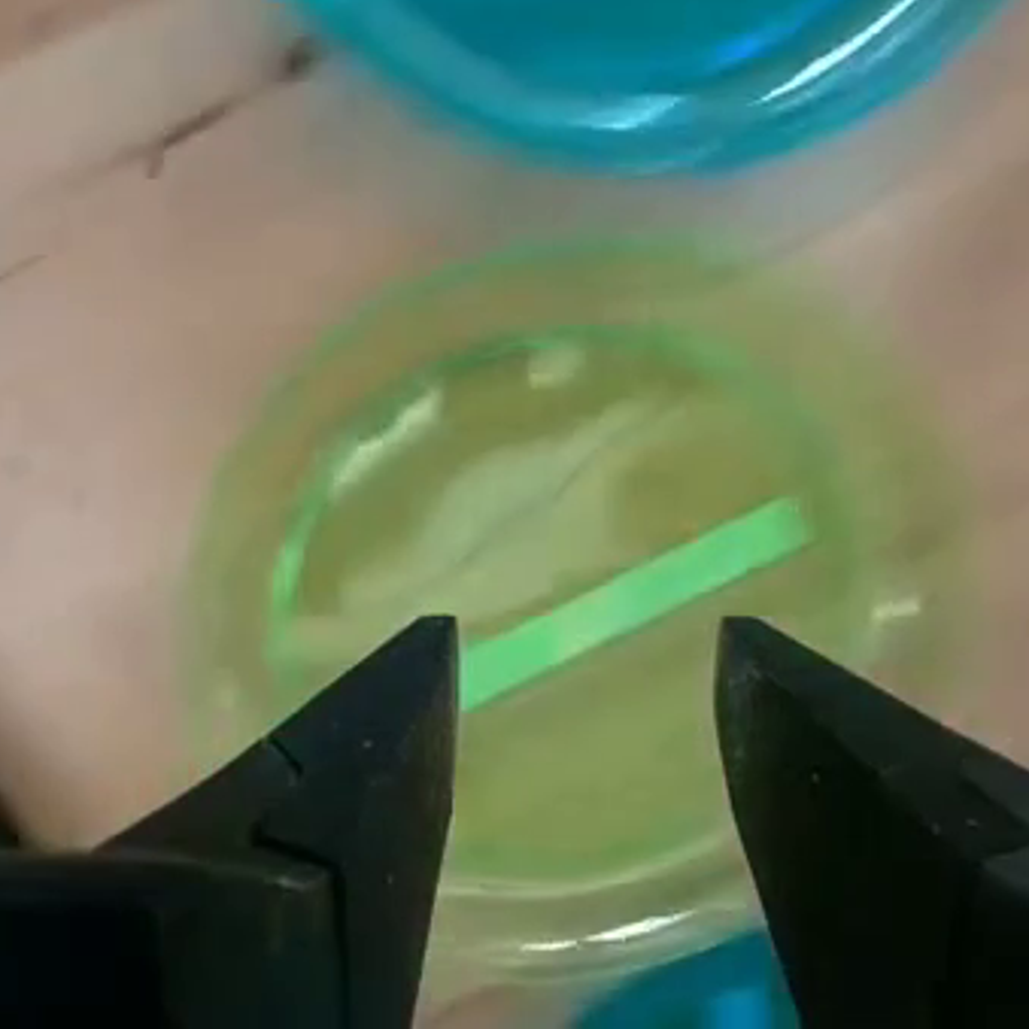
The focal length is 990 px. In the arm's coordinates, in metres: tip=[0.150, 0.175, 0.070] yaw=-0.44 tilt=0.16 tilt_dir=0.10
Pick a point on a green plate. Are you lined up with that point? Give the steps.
Green plate: at (566, 572)
Going straight down, the gripper lands at: (504, 479)
Error right in the picture: about 0.013 m
Error up in the picture: about -0.020 m
Picture right, in the arm's axes = (cos(yaw), sin(yaw)) = (cos(-0.44), sin(-0.44)) = (0.905, -0.426)
Picture up, in the arm's axes = (-sin(yaw), cos(yaw)) = (0.426, 0.905)
Move = error right * picture right + error up * picture up = 0.013 * (0.905, -0.426) + (-0.020) * (0.426, 0.905) = (0.003, -0.024) m
Goal = tip + move = (0.150, 0.175) + (0.003, -0.024) = (0.153, 0.151) m
Length of the move = sqrt(0.003^2 + (-0.024)^2) = 0.024 m
Lined up (within 0.02 m)? 0.024 >= 0.02, so no
